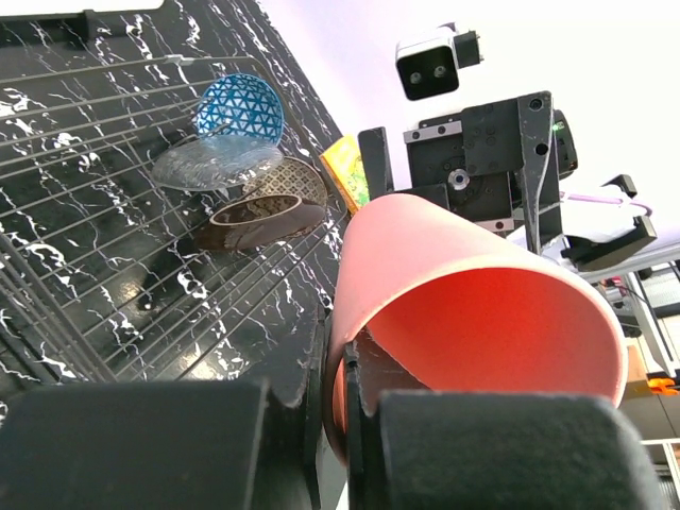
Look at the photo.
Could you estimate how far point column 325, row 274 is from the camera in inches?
27.9 inches
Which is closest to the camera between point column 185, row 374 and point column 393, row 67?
Point column 185, row 374
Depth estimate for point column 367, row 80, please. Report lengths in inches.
35.4 inches
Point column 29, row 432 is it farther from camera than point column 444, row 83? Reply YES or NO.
NO
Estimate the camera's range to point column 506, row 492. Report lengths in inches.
1.2 inches
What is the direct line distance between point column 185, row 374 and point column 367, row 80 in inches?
28.4 inches
